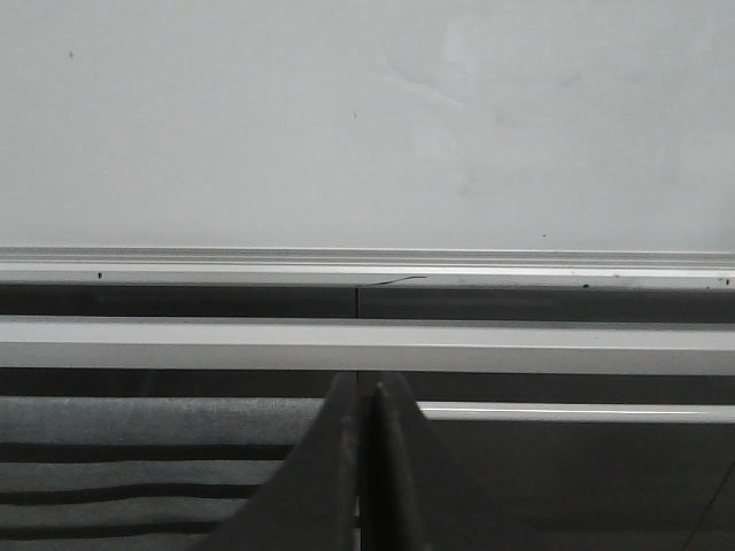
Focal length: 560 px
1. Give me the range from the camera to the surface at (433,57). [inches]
8.3 inches
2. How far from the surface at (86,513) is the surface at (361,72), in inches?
13.2 inches
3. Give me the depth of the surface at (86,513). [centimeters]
37.0 centimeters
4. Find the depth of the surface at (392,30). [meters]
0.205 meters
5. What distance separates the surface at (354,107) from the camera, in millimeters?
221 millimeters
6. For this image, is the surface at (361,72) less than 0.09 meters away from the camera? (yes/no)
no
